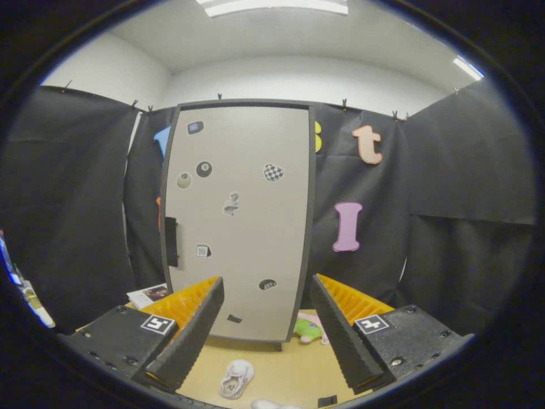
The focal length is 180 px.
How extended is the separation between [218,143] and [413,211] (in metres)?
1.064

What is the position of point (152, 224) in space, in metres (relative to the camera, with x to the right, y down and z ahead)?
(-0.727, 0.140, 0.939)

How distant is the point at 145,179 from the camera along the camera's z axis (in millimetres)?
966

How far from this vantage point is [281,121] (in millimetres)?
401

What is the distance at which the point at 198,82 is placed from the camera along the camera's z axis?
3.710ft

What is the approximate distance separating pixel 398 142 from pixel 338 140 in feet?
1.394

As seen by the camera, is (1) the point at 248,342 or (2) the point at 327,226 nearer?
(1) the point at 248,342

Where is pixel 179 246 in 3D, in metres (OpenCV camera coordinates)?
(-0.230, 0.119, 0.400)

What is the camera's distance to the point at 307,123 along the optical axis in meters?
0.401

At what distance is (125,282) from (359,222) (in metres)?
1.560

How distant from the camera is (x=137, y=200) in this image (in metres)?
0.937

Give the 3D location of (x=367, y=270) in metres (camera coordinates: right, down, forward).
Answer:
(0.561, 0.436, 0.904)

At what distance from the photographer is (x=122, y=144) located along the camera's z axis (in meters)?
0.861

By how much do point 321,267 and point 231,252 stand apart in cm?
69.7

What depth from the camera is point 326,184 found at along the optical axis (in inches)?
36.59

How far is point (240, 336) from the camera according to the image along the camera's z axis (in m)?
0.400

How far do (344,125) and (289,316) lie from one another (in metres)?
1.103

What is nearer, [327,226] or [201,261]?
[201,261]

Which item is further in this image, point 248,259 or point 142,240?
point 142,240

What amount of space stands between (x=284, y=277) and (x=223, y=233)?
0.624ft

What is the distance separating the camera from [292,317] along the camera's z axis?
0.410 meters
